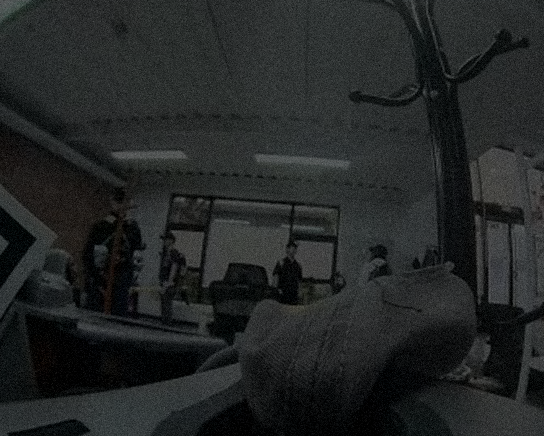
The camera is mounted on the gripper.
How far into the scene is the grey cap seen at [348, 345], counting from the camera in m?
About 0.07m
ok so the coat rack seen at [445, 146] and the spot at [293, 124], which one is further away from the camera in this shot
The spot at [293, 124]
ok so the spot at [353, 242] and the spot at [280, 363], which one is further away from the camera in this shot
The spot at [353, 242]
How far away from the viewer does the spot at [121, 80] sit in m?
About 2.37m
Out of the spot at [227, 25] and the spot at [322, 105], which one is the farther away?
The spot at [322, 105]
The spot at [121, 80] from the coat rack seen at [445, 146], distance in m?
About 3.15m
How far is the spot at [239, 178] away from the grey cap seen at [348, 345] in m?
About 4.49m
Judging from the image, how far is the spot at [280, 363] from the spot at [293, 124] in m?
About 2.96m
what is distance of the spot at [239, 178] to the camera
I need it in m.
About 4.45m
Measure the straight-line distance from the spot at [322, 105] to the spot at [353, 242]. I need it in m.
About 2.34m
